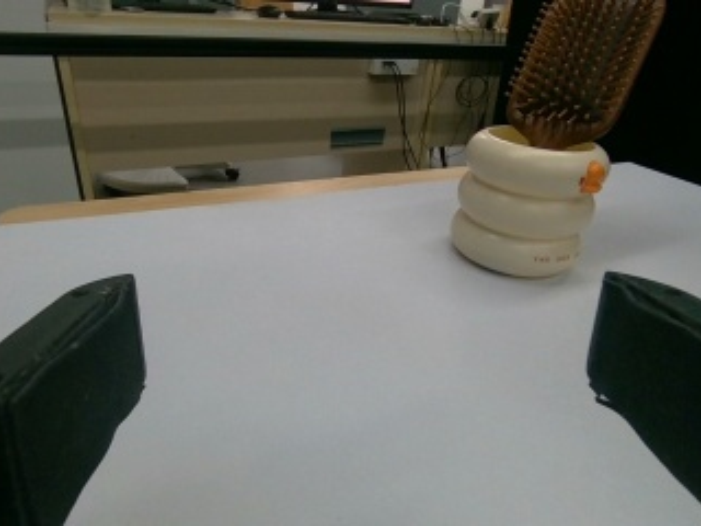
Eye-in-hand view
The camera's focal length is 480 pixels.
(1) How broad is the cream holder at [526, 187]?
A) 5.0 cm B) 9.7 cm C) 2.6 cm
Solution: B) 9.7 cm
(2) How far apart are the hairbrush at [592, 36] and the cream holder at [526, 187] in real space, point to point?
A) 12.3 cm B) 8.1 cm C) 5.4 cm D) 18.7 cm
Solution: A) 12.3 cm
